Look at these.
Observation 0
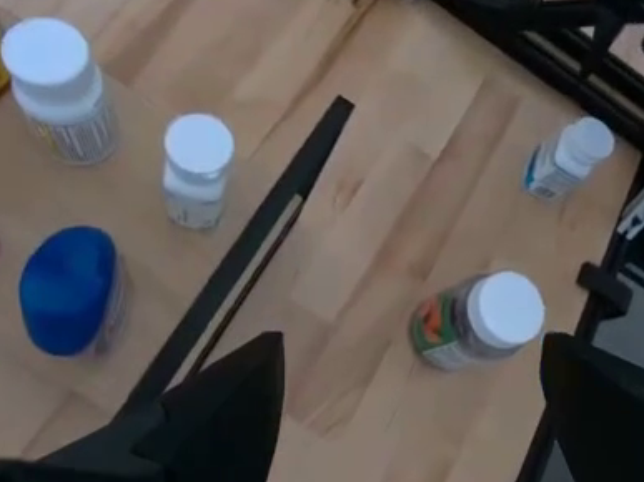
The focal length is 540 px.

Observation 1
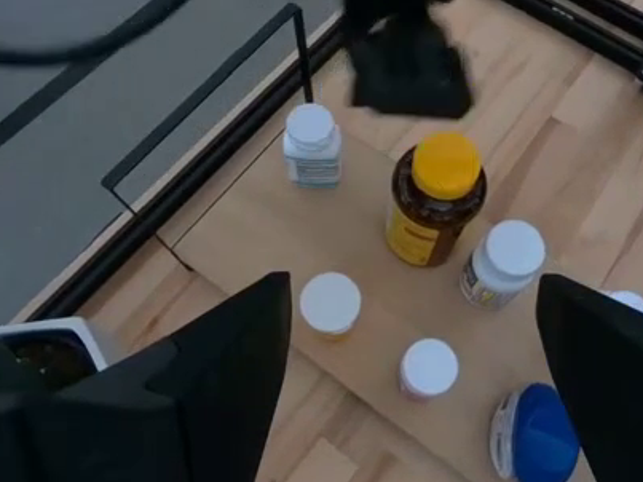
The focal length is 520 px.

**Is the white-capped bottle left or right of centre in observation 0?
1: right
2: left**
2

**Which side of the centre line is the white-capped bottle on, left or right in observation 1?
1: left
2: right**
2

